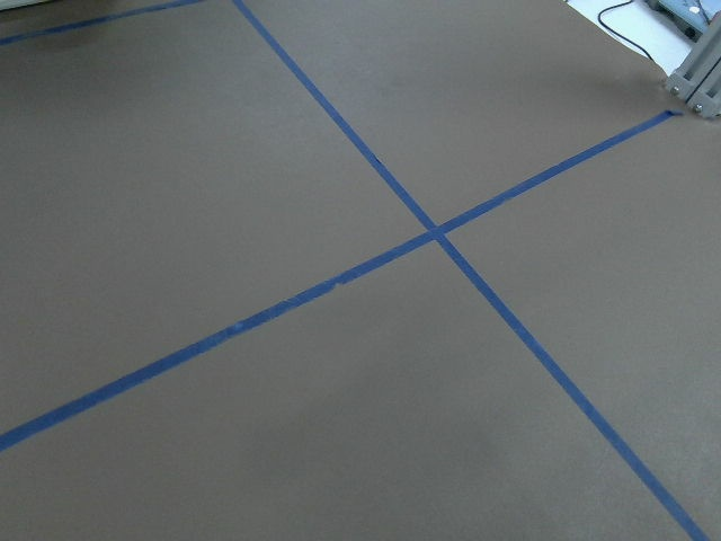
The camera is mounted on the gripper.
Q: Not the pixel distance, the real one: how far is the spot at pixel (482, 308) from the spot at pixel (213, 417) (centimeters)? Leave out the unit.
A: 21.7
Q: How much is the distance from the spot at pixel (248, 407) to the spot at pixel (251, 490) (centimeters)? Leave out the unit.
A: 5.3
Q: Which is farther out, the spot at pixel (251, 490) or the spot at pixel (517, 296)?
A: spot at pixel (517, 296)
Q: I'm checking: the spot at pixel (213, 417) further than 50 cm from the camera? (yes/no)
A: No.
